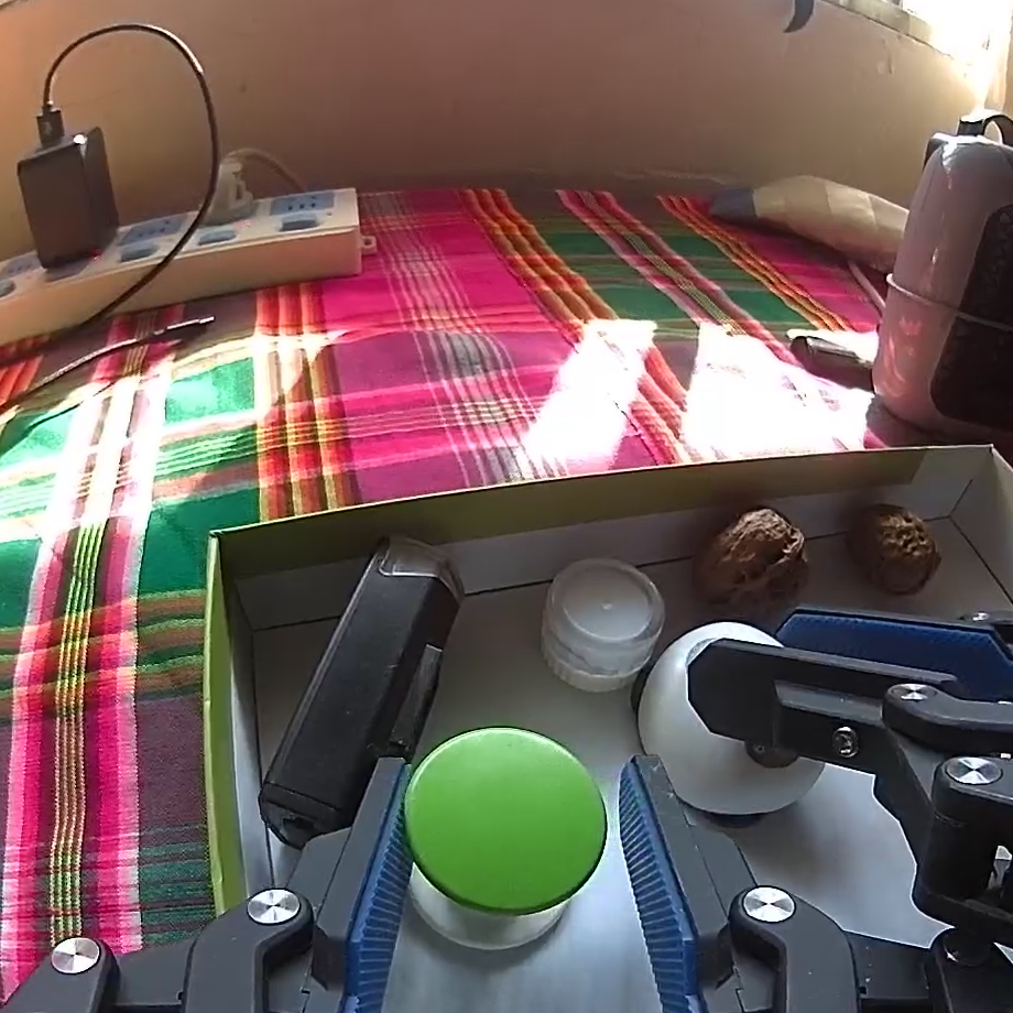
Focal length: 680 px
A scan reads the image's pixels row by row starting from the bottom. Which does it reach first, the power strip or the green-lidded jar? the green-lidded jar
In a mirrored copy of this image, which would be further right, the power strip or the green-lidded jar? the power strip
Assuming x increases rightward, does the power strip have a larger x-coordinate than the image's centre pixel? no
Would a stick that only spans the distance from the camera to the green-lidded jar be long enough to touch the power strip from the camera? no
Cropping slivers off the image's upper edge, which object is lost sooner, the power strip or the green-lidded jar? the power strip
